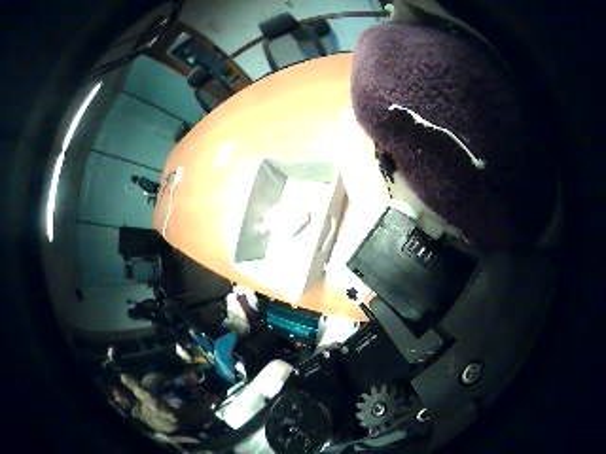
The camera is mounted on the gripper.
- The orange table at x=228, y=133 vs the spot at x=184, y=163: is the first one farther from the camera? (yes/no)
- no
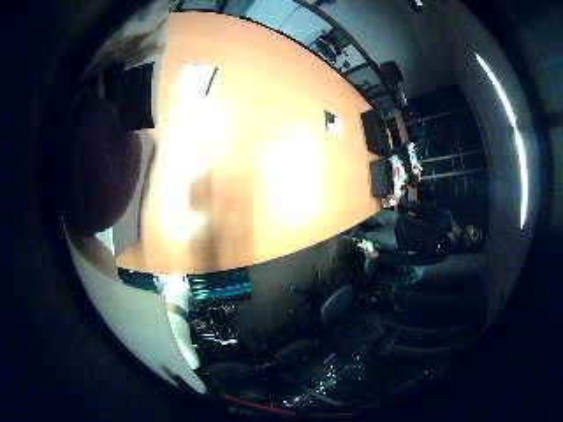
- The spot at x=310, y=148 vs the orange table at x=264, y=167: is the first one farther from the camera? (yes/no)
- yes
